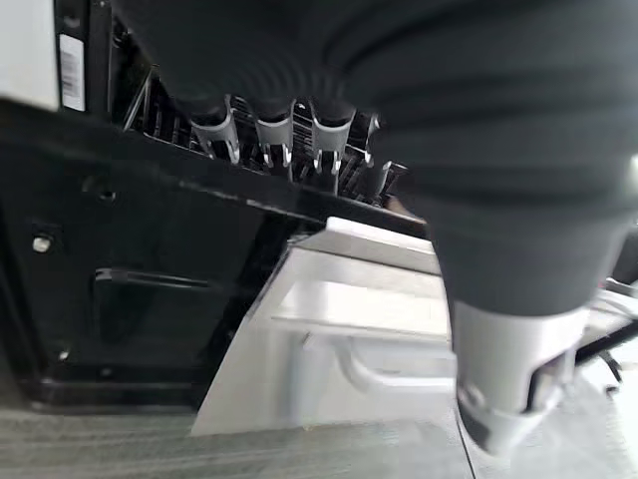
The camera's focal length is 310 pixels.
Q1. Depth to the point at 333,153, please.
a: 0.149 m
b: 0.274 m
A1. a

Q2. Please tell me the depth of the point at 150,142 as seen from the camera.
a: 0.047 m
b: 0.111 m
c: 0.072 m
A2. b

Q3. Straight-line distance, the point at 511,349 to the point at 333,153?
a: 0.052 m
b: 0.024 m
c: 0.111 m
A3. c

